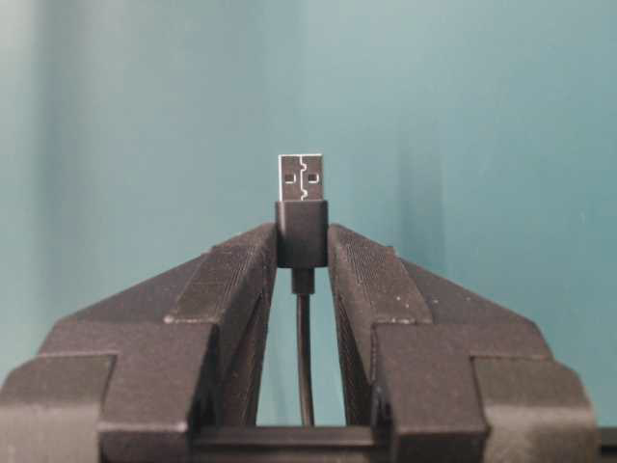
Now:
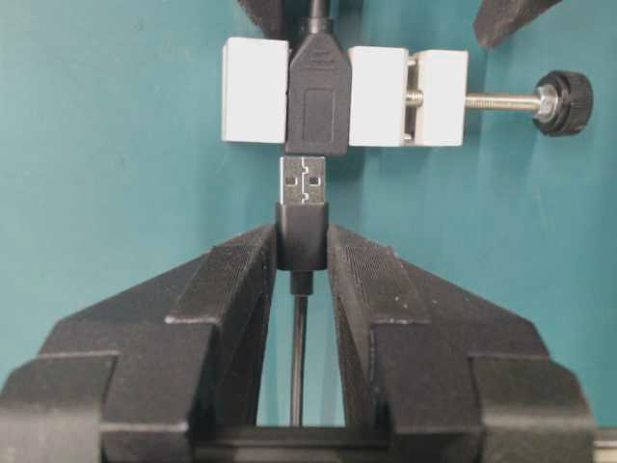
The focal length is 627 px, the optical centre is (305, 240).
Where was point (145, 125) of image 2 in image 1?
out of view
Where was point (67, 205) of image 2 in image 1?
out of view
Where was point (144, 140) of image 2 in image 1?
out of view
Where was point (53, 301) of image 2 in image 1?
[226, 41]
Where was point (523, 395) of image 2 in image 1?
on the gripper
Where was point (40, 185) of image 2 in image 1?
out of view
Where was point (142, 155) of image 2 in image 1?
out of view
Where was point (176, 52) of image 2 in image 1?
out of view
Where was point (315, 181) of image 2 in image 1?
moved
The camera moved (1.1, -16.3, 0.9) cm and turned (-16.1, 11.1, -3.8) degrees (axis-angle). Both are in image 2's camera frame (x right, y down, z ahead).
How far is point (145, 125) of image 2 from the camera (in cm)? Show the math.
In image 1: out of view, so can't triangulate
Estimated depth ≈ 18.8 cm
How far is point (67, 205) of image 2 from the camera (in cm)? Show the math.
In image 1: out of view, so can't triangulate
Estimated depth ≈ 19.0 cm
